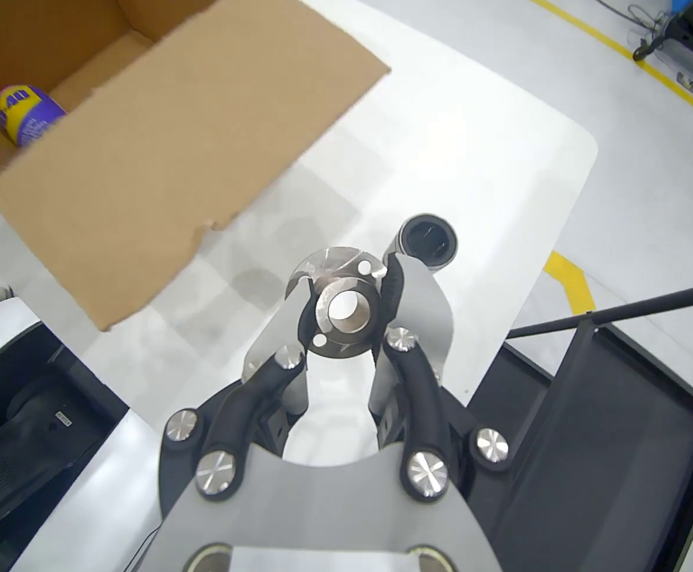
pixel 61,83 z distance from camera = 32 cm
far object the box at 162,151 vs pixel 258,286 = pixel 258,286
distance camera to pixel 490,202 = 33 cm
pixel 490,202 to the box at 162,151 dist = 33 cm
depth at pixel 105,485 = 45 cm
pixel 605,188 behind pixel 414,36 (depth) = 77 cm
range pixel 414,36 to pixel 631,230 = 131 cm
